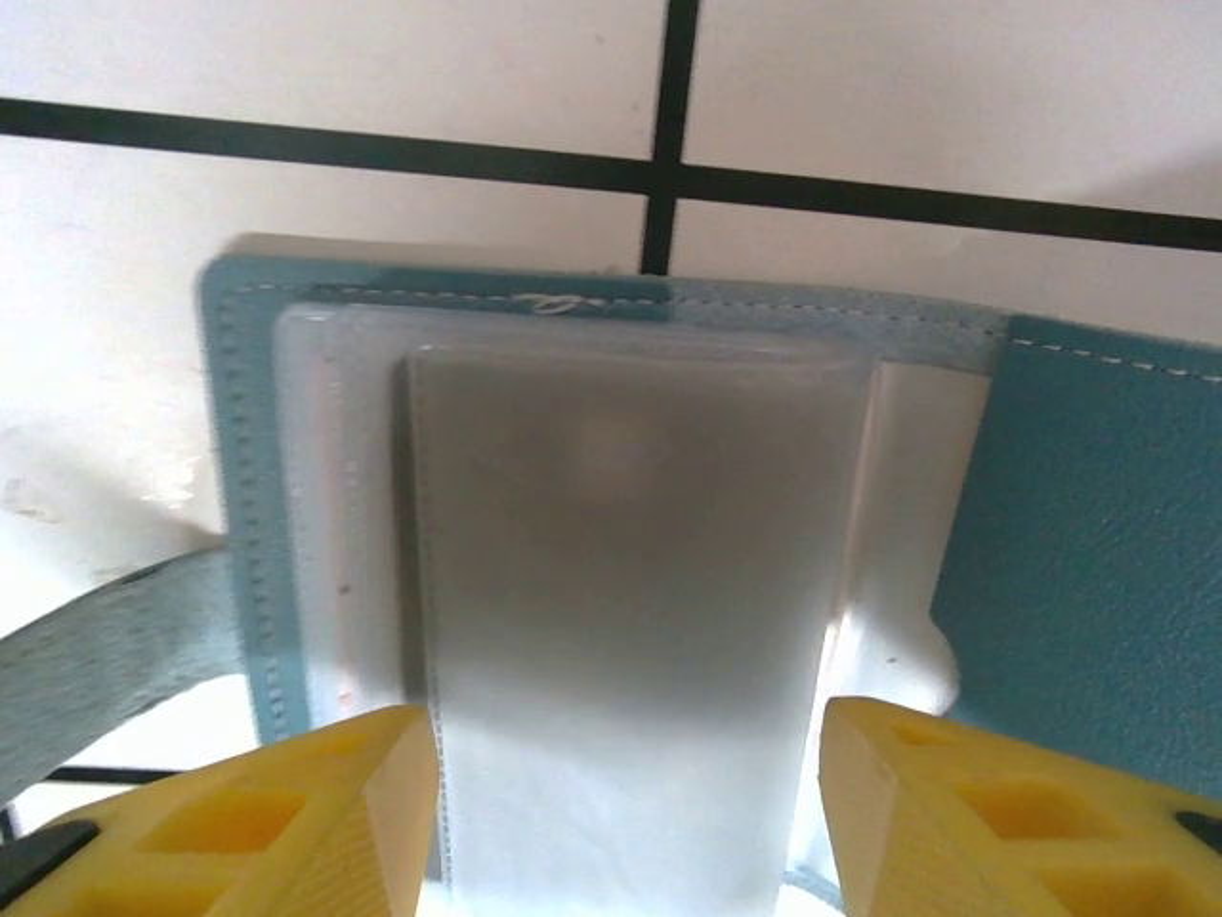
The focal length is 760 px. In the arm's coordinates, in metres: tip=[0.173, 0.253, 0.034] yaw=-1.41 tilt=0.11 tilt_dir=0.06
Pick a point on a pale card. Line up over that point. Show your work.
Pale card: at (621, 574)
Where the gripper would land: (625, 693)
Offset right in the image: about 0.000 m
Offset up in the image: about 0.019 m
Image right, in the arm's axes = (cos(yaw), sin(yaw)) = (cos(-1.41), sin(-1.41)) = (0.160, -0.987)
Image up, in the arm's axes = (-sin(yaw), cos(yaw)) = (0.987, 0.160)
Move = offset right * image right + offset up * image up = 0.000 * (0.160, -0.987) + 0.019 * (0.987, 0.160) = (0.019, 0.003) m
Target = tip + move = (0.173, 0.253) + (0.019, 0.003) = (0.192, 0.256) m
Length of the move = sqrt(0.019^2 + 0.003^2) = 0.019 m
Lined up already (within 0.02 m)? 0.019 < 0.02, so yes
